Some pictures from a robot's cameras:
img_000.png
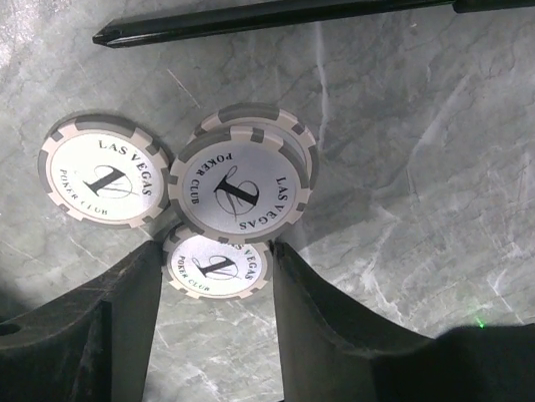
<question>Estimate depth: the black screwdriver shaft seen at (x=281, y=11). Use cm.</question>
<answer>The depth is 9.5 cm.</answer>
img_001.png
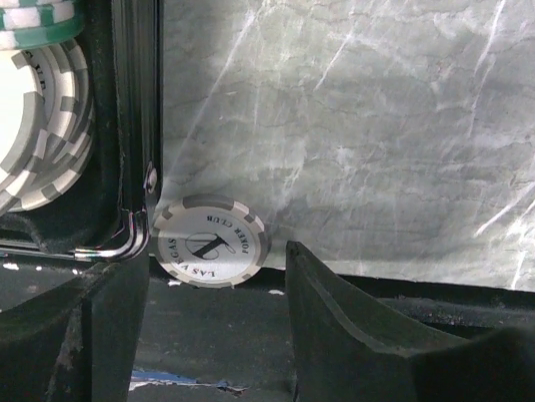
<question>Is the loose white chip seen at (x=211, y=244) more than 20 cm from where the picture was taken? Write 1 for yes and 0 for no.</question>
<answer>0</answer>
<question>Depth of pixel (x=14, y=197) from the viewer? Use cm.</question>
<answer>It's about 8.0 cm away.</answer>
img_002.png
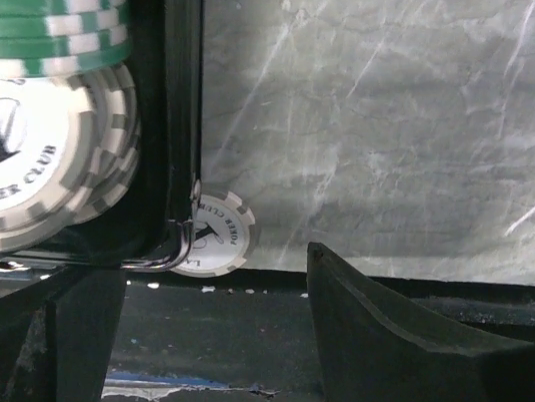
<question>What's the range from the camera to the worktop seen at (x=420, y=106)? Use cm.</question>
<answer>Roughly 12.5 cm from the viewpoint.</answer>
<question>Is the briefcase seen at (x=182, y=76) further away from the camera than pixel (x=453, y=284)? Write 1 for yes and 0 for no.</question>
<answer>0</answer>
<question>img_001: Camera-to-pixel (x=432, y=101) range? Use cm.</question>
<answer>Somewhere near 12.2 cm.</answer>
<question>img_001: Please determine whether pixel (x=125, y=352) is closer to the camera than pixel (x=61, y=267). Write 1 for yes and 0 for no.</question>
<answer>1</answer>
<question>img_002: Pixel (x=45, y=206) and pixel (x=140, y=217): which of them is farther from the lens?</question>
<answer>Pixel (x=140, y=217), it's more distant.</answer>
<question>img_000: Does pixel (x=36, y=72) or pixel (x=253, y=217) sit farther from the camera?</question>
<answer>Pixel (x=253, y=217) is further.</answer>
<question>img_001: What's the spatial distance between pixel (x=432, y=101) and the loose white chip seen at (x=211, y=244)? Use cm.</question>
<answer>About 8.1 cm.</answer>
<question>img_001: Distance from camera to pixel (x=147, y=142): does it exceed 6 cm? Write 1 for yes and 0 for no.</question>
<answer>1</answer>
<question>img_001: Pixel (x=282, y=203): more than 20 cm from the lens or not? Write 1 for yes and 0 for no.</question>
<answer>0</answer>
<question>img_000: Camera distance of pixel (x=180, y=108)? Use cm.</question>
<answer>11.6 cm.</answer>
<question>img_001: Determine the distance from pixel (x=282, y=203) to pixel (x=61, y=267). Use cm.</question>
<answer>Roughly 8.6 cm.</answer>
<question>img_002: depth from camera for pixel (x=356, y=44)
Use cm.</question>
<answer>Roughly 11.4 cm from the viewpoint.</answer>
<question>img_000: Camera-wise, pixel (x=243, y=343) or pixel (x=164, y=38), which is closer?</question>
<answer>Should be pixel (x=164, y=38).</answer>
